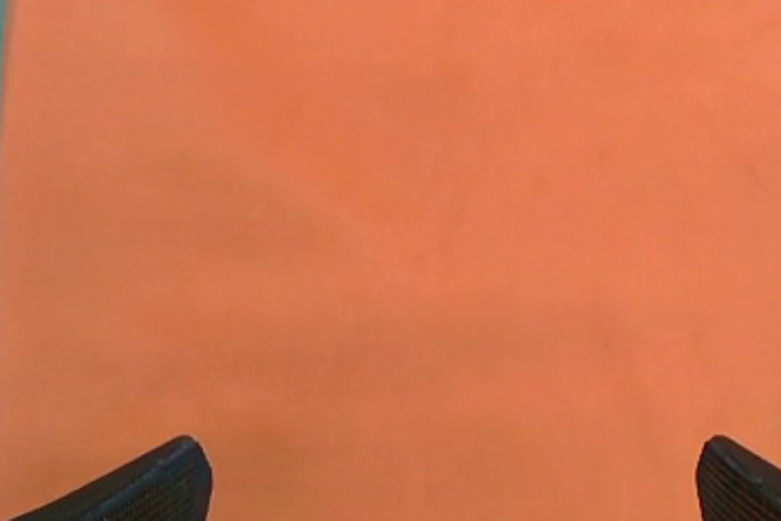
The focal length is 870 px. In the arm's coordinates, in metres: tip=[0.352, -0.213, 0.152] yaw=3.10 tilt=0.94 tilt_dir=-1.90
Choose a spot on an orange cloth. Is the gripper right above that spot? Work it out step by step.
Orange cloth: at (466, 162)
Where the gripper would land: (312, 414)
Offset right in the picture ~ 0.051 m
Offset up in the picture ~ 0.082 m
Picture right, in the arm's axes = (cos(yaw), sin(yaw)) = (cos(3.10), sin(3.10)) = (-0.999, 0.042)
Picture up, in the arm's axes = (-sin(yaw), cos(yaw)) = (-0.042, -0.999)
Move = offset right * picture right + offset up * picture up = 0.051 * (-0.999, 0.042) + 0.082 * (-0.042, -0.999) = (-0.054, -0.080) m
Target = tip + move = (0.352, -0.213) + (-0.054, -0.080) = (0.298, -0.293) m
Length of the move = sqrt((-0.054)**2 + (-0.080)**2) = 0.097 m
Lined up (within 0.02 m)? 0.097 >= 0.02, so no
